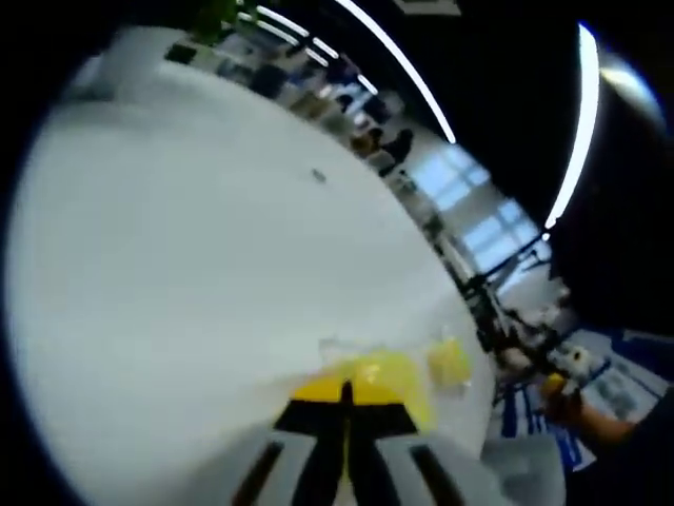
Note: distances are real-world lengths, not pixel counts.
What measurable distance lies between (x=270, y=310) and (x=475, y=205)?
4.86 m

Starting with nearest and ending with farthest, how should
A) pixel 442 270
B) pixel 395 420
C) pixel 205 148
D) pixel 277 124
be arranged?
pixel 395 420
pixel 205 148
pixel 277 124
pixel 442 270

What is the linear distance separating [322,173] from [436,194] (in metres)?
4.65

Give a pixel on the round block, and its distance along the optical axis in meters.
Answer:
[450,361], 0.260 meters

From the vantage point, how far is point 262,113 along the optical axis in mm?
456

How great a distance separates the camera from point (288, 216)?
0.26 meters

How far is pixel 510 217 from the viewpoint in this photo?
136.92 inches

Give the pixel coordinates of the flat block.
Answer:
(392, 376)

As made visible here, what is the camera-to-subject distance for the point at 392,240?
0.52 metres

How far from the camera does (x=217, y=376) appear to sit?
0.10 metres

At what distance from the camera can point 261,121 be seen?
40.9 centimetres

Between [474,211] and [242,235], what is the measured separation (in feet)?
15.72

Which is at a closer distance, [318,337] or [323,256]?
[318,337]

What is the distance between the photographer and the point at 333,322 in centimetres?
20.6

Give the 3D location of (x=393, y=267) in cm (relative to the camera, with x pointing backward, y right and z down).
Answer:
(-41.3, 8.7, -1.3)

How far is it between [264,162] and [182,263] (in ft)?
0.78

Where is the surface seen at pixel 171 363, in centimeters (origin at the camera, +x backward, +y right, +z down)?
(-8.5, -9.7, 4.9)

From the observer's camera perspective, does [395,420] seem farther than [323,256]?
No

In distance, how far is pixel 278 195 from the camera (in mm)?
269
